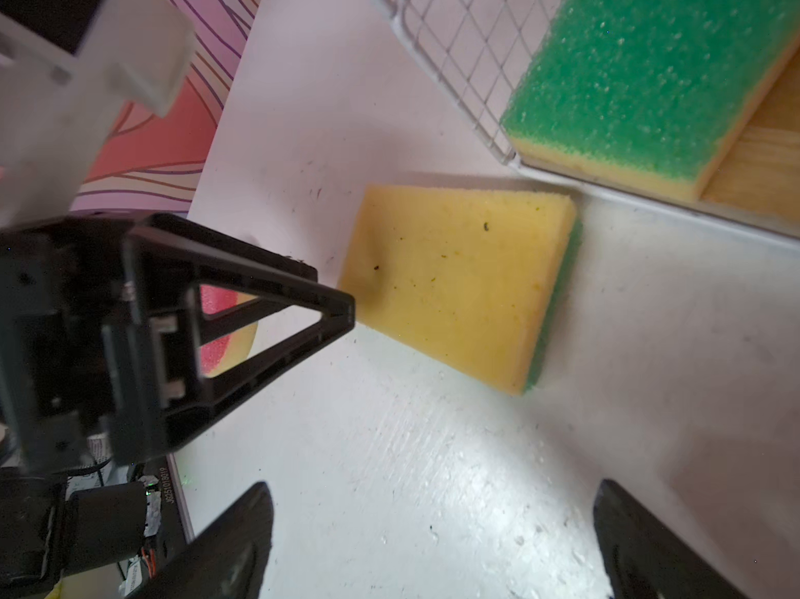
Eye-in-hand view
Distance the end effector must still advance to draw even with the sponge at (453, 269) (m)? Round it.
Around 0.09 m to go.

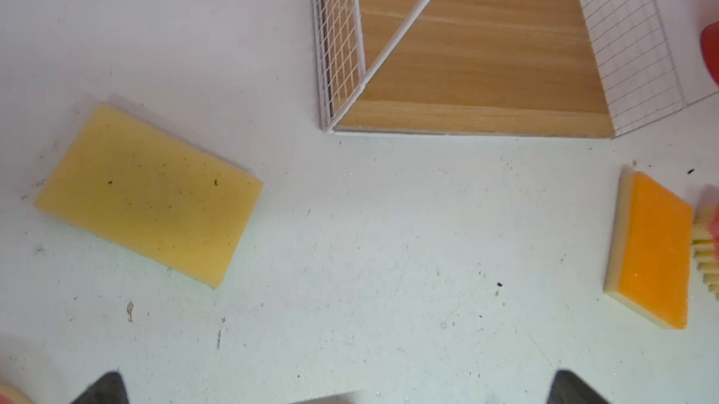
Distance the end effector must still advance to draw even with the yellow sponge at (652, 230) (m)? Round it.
Around 0.26 m to go.

